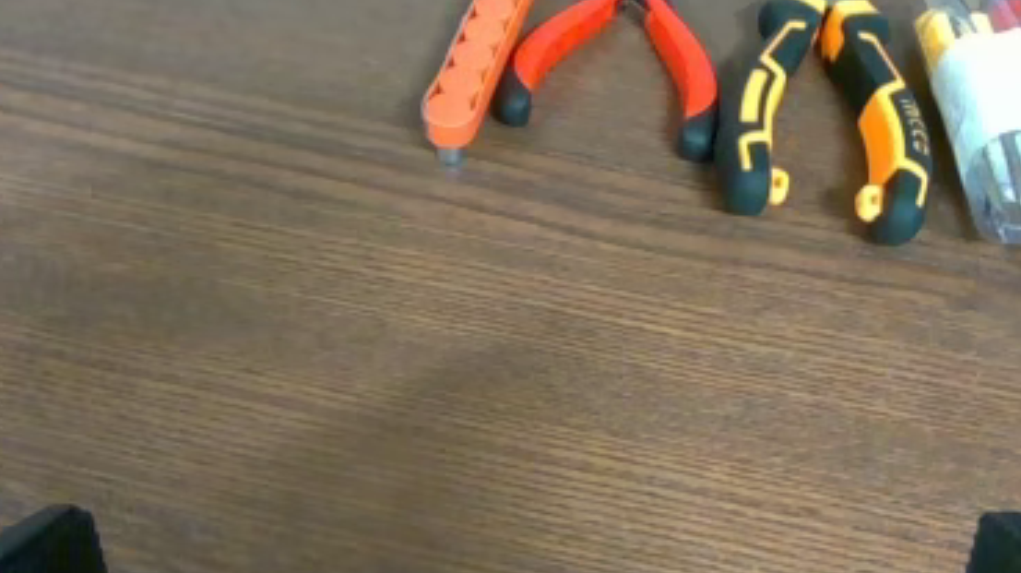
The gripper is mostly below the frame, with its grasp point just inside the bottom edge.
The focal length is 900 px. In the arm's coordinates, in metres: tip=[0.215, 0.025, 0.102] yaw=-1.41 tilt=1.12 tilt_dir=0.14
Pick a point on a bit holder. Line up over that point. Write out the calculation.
Bit holder: pixel (491, 23)
Where the gripper would land: below the picture
Gap right in the picture ≈ -0.009 m
Gap up in the picture ≈ 0.209 m
Picture right, in the arm's axes = (cos(yaw), sin(yaw)) = (cos(-1.41), sin(-1.41)) = (0.160, -0.987)
Picture up, in the arm's axes = (-sin(yaw), cos(yaw)) = (0.987, 0.160)
Move = gap right × picture right + gap up × picture up = -0.009 × (0.160, -0.987) + 0.209 × (0.987, 0.160) = (0.205, 0.042) m
Target = tip + move = (0.215, 0.025) + (0.205, 0.042) = (0.420, 0.067) m
Distance to move = √(0.205² + 0.042²) = 0.209 m
Already lined up (within 0.02 m)? 0.209 ≥ 0.02, so no
